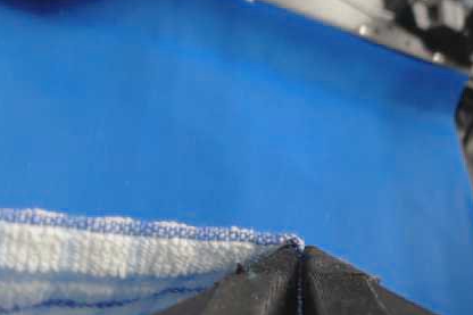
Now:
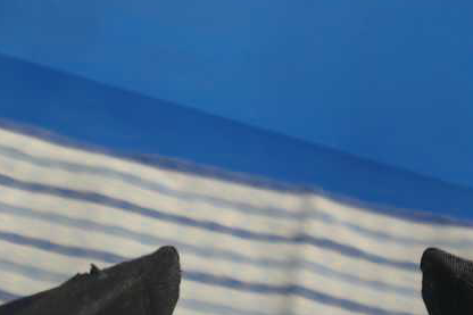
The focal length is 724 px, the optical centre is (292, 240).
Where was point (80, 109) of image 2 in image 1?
out of view
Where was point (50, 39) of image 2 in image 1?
out of view
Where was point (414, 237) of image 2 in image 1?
out of view
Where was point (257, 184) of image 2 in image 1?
out of view
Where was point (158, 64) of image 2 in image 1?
out of view
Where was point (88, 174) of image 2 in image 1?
out of view
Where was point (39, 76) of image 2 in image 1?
out of view
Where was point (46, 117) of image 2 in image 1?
out of view
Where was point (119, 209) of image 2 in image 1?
out of view
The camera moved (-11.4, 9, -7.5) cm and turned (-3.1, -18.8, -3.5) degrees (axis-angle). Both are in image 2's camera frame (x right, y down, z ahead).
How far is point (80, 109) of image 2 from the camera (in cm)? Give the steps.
Match in image 1: out of view, so can't triangulate
Depth ≈ 33.8 cm
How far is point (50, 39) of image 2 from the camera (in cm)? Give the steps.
Match in image 1: out of view, so can't triangulate
Depth ≈ 35.3 cm
